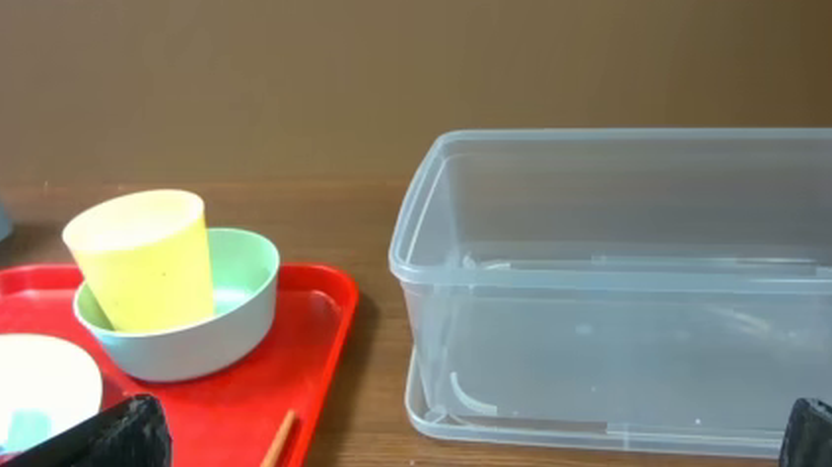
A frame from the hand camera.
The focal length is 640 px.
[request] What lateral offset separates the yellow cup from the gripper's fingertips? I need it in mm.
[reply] 192mm to the left to line up with the yellow cup.
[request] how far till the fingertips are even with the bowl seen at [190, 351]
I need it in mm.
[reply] Estimated 215mm.
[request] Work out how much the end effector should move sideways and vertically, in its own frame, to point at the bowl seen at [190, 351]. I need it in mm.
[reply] To line the gripper up with the bowl seen at [190, 351] in its own frame, it should move 161mm to the left and 158mm down.
